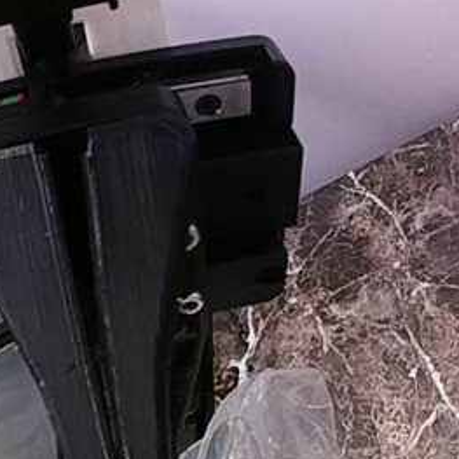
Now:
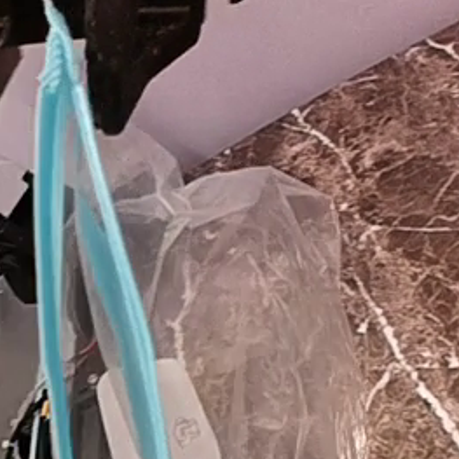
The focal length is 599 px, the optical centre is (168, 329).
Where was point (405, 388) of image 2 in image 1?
[450, 425]
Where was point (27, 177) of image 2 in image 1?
hidden
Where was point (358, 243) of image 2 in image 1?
[409, 298]
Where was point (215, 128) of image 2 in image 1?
hidden
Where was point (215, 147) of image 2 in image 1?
hidden
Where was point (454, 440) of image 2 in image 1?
out of view
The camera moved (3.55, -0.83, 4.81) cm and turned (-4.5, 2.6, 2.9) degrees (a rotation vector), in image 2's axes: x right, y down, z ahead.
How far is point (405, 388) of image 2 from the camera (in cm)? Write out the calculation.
Match in image 1: (450, 425)
Lens distortion: too large to triangulate
Depth: about 33.2 cm
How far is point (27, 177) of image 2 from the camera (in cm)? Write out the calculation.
Match in image 1: hidden, so can't triangulate
Depth: about 46.0 cm
